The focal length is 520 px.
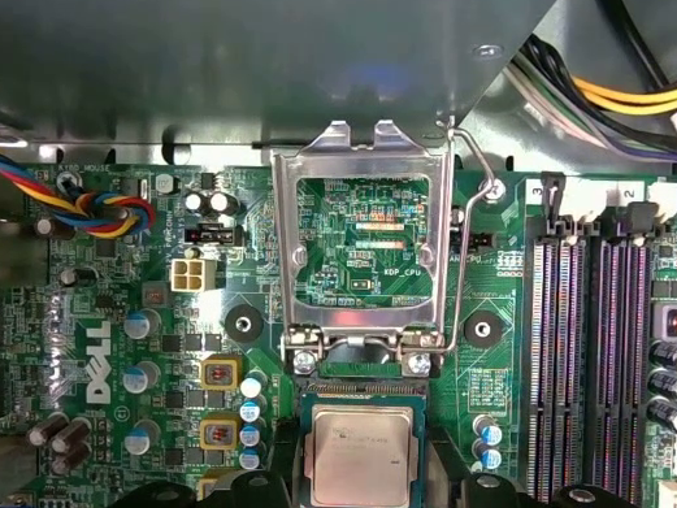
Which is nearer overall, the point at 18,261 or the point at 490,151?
the point at 18,261

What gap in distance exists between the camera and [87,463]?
162 millimetres

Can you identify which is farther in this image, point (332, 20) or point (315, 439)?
point (315, 439)

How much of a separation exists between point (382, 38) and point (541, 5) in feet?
0.085

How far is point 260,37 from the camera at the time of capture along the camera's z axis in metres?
0.091

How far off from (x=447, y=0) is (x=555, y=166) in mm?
108

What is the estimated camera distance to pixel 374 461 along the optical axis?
151 millimetres

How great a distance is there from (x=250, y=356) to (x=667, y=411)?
128 millimetres

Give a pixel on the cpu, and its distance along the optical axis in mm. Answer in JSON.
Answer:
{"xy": [365, 456], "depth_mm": 151}

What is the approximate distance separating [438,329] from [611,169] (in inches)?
3.06

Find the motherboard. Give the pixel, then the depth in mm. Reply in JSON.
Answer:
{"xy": [126, 390], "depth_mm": 162}

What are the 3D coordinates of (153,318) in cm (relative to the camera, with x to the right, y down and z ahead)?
(-5.7, 2.0, 15.9)

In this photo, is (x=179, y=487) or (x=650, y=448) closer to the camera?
(x=179, y=487)

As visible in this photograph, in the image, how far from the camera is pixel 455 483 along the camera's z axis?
0.112 meters

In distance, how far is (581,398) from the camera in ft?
0.510

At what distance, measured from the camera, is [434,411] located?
0.523ft

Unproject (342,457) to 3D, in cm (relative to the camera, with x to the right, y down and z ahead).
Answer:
(0.1, 6.1, 15.2)

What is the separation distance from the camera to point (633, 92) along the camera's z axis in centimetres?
17.1

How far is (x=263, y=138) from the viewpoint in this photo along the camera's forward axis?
0.532ft
